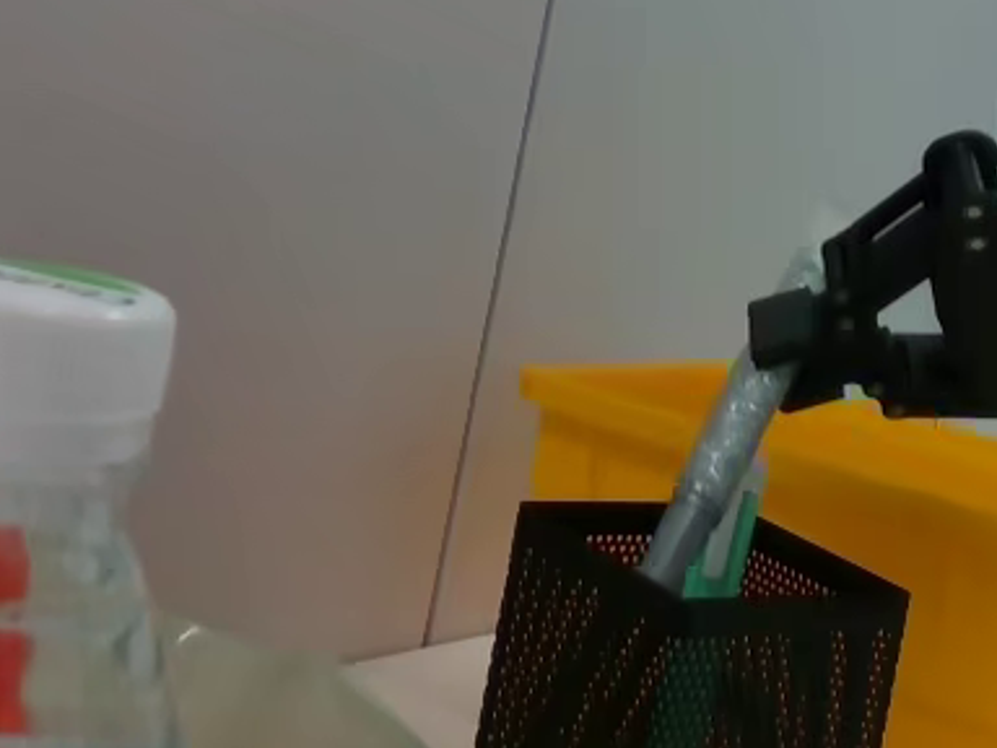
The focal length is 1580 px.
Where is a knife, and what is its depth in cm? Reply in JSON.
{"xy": [723, 479], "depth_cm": 40.1}
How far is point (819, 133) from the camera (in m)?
0.77
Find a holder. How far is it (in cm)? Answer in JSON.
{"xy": [686, 689], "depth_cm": 35.0}
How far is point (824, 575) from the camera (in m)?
0.41
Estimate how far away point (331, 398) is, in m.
0.54
